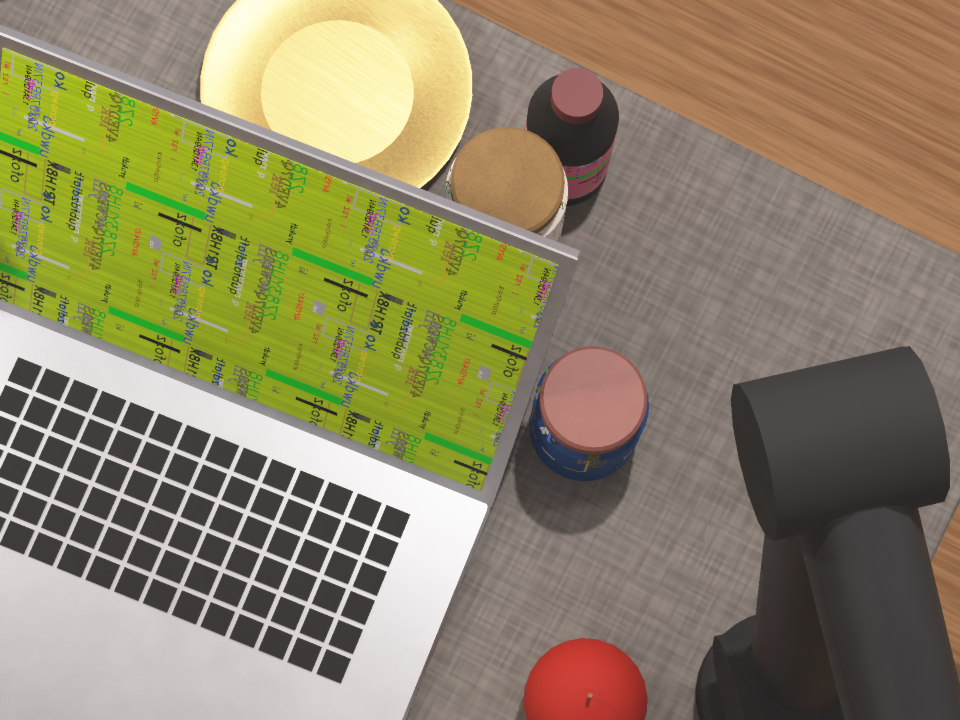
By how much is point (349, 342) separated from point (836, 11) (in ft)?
3.453

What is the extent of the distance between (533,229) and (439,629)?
0.254m

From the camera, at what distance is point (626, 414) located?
1298 millimetres

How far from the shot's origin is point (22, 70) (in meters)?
1.252

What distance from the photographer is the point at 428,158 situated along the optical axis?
141.6 centimetres

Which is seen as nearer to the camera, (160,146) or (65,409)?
(160,146)

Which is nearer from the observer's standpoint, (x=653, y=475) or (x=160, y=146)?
(x=160, y=146)

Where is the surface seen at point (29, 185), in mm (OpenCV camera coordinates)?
(-265, -102, 1311)

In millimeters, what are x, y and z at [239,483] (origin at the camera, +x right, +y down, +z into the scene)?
(-148, 76, 1370)

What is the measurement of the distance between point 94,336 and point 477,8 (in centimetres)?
92.3

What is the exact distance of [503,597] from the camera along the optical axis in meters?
1.370

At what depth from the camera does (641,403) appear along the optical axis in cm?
130.0

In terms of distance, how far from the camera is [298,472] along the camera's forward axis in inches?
54.05

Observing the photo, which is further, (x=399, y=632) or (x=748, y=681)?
(x=399, y=632)

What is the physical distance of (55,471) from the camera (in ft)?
4.493

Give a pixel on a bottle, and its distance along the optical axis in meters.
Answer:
(576, 127), 1.312 meters

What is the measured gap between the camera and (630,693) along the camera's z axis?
129.9 centimetres

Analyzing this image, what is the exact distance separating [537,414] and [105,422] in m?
0.272

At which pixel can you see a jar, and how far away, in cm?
(588, 413), 129.8 cm
